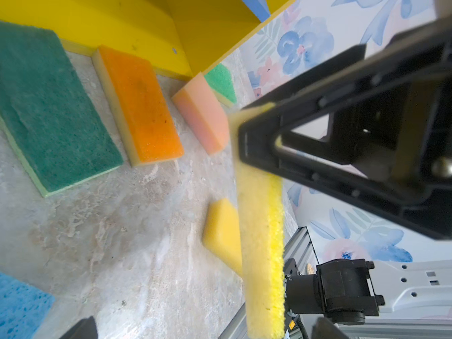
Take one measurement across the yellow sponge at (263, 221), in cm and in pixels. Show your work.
Physical span: about 2.2 cm
Edges: (240, 224), (282, 220)
Apparent span = sqrt((282 - 240)^2 + (224 - 220)^2) = 42 px
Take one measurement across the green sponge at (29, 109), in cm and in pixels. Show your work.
Physical span: about 7.2 cm
Edges: (0, 127), (78, 79)
Apparent span = sqrt((78 - 0)^2 + (127 - 79)^2) = 92 px
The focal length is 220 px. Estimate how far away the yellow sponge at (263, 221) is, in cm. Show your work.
Distance = focal length * physical span / apparent span = 220 * 2.2 / 42 = 11.5 cm
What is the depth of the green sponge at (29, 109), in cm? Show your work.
Distance = focal length * physical span / apparent span = 220 * 7.2 / 92 = 17.2 cm
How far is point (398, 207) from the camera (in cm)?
8.3
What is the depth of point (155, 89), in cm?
26.9
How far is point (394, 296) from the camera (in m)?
0.310
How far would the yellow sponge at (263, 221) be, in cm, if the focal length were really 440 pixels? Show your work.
Distance = focal length * physical span / apparent span = 440 * 2.2 / 42 = 23.0 cm
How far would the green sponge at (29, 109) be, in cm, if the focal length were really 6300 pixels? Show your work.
Distance = focal length * physical span / apparent span = 6300 * 7.2 / 92 = 493.0 cm
